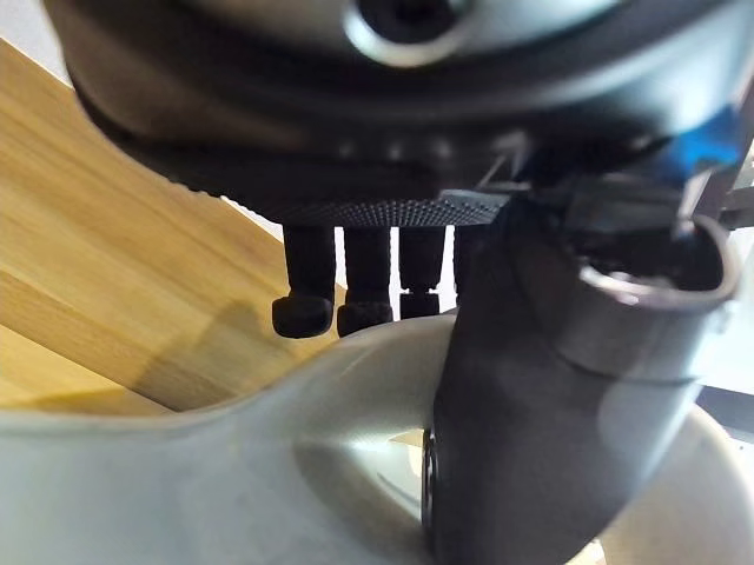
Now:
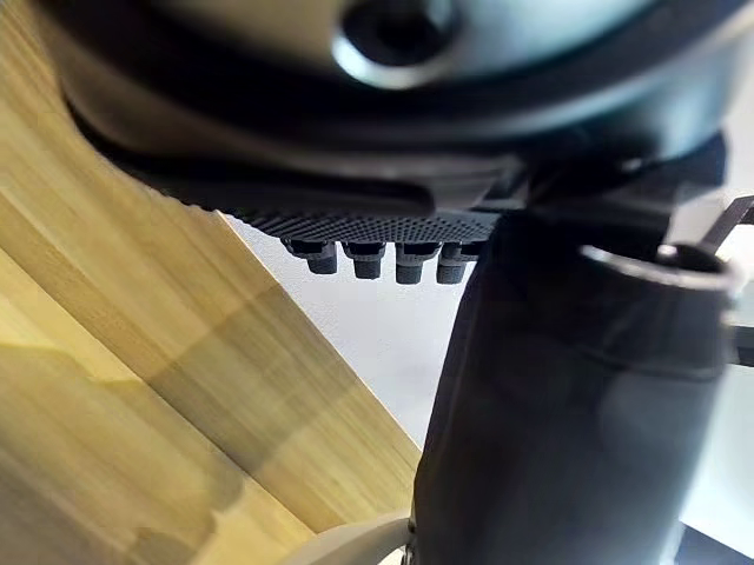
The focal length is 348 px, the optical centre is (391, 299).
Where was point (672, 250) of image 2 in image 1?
moved
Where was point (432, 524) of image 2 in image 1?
on the gripper
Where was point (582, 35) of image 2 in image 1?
moved
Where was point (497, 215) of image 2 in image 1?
on the gripper
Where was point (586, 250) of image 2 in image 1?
moved
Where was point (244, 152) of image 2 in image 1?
on the gripper
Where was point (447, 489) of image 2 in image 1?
on the gripper
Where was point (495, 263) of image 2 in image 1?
on the gripper
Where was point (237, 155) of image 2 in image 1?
on the gripper
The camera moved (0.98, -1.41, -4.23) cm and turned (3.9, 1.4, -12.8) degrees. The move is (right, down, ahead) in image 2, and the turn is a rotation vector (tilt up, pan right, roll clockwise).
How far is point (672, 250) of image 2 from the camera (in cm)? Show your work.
In image 1: it moved, so can't triangulate
Estimated depth ≈ 4.9 cm
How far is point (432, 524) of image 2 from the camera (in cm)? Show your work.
In image 1: it moves with the camera, so can't triangulate
Estimated depth ≈ 6.3 cm
